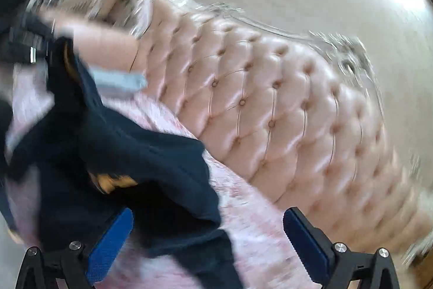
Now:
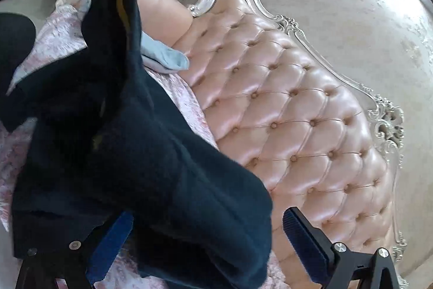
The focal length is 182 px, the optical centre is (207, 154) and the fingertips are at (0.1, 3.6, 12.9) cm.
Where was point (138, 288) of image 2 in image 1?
[154, 269]
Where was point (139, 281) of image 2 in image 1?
[152, 264]
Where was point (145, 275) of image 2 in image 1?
[156, 256]
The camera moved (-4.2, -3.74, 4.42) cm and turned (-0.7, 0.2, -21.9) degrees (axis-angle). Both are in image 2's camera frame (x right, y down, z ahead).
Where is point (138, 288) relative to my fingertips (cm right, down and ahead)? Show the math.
In image 1: (154, 269)
Lens distortion: too large to triangulate
Depth ≈ 14.9 cm
Right of the camera ≈ -7.6 cm
Down from the camera ≈ 14.6 cm
Offset = (right, down, depth) - fingertips = (-7.6, 14.6, 14.9) - (0.1, 3.6, 12.9) = (-7.7, 11.0, 2.0) cm
Between the fingers? no
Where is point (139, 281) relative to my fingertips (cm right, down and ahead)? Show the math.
In image 1: (152, 264)
Lens distortion: too large to triangulate
Depth ≈ 15.4 cm
Right of the camera ≈ -7.6 cm
Down from the camera ≈ 13.9 cm
Offset = (right, down, depth) - fingertips = (-7.6, 13.9, 15.4) - (0.1, 3.6, 12.9) = (-7.7, 10.3, 2.5) cm
Between the fingers? no
